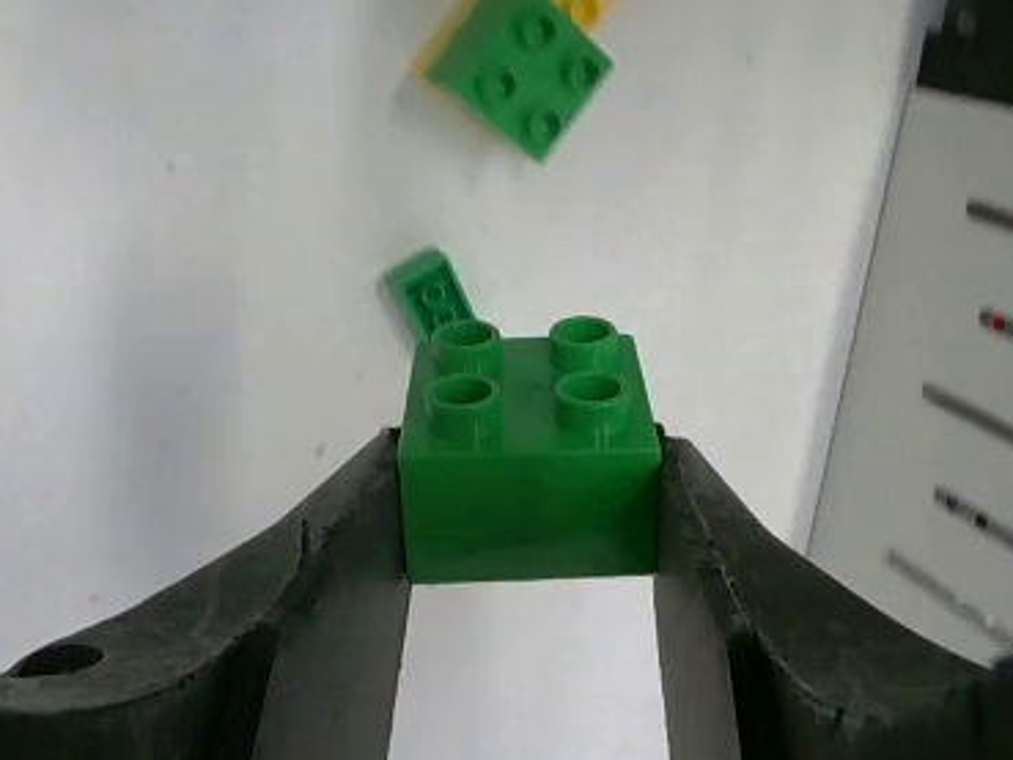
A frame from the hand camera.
Quick one: is the small green brick at column 522, row 61 under 8.2cm wide? Return a boolean. true
How far off is the small green brick at column 522, row 61 from whoever took this picture? 25.8cm
